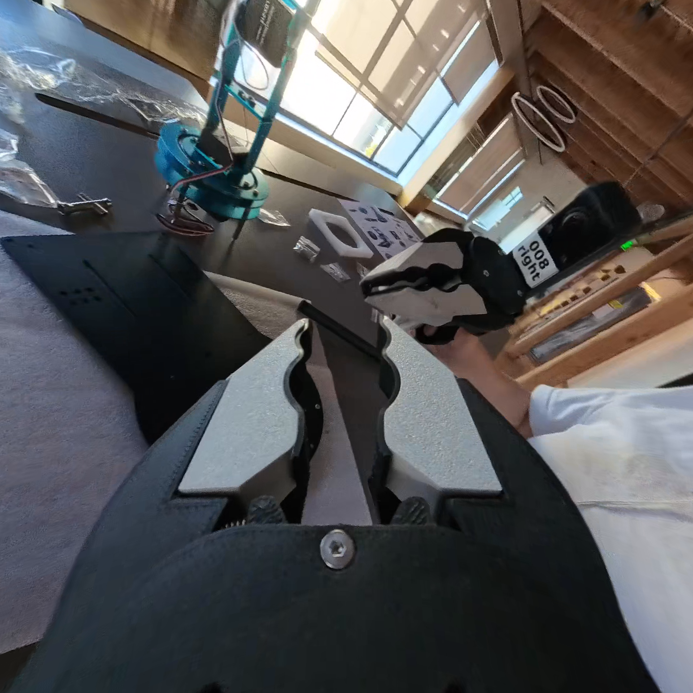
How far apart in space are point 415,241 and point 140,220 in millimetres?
853

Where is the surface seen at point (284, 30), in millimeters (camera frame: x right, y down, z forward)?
(-55, -282, 259)

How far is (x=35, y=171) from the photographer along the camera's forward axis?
27.3 cm

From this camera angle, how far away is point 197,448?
72 millimetres

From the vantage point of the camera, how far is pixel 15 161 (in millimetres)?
263

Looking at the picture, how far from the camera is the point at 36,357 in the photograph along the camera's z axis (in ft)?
0.619

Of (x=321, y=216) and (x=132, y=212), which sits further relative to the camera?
(x=321, y=216)

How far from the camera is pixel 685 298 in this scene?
6.672 ft

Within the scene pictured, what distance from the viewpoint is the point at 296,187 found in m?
0.640

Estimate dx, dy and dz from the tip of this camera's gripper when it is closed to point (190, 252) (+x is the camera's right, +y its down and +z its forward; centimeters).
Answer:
(-17.8, -9.3, 17.9)

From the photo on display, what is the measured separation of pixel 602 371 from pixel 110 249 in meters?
6.390

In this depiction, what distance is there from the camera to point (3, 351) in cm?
18.0

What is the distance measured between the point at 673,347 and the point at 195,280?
20.692ft

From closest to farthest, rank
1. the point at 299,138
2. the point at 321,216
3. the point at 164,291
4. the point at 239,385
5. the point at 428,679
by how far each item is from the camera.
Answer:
the point at 428,679 → the point at 239,385 → the point at 164,291 → the point at 321,216 → the point at 299,138

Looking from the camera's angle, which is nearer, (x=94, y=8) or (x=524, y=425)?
(x=524, y=425)

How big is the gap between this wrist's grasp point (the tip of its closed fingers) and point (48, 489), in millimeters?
186

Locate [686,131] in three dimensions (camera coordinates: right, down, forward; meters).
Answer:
(4.534, -2.868, 3.879)

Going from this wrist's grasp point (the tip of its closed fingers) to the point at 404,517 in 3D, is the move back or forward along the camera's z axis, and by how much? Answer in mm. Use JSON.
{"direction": "back", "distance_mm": 95}

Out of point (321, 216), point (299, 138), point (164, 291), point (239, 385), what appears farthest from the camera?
point (299, 138)

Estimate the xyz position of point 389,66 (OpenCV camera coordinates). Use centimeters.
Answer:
(62.2, -399.9, 416.0)

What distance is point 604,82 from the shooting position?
4.217m

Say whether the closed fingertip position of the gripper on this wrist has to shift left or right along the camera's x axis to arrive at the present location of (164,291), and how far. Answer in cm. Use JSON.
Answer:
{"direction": "left", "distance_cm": 17.0}

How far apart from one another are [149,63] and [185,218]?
190.0 cm

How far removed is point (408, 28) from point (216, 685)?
5.775 m

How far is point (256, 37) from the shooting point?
266mm

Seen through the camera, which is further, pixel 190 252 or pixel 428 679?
pixel 190 252

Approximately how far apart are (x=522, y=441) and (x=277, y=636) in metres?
0.065
